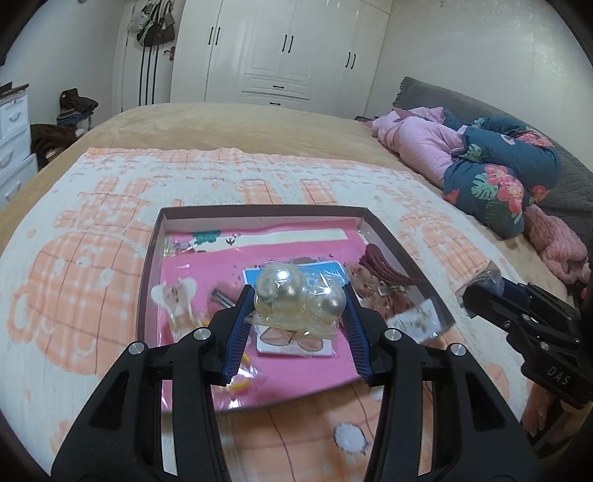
Which one is farther, camera-wise: the pink-lined jewelry tray seen at (148, 260) or point (367, 89)?

My answer is point (367, 89).

Which one is farther, camera-wise: point (281, 150) or point (377, 318)?

My answer is point (281, 150).

Which one is farther, camera-wise: point (129, 164) or point (436, 205)?

My answer is point (436, 205).

Please verify whether the lens is less than 62 centimetres from point (372, 218). Yes or no?

yes

What's the depth to point (172, 194)? (in cm)

Point (172, 194) sits about 33.3 centimetres away.

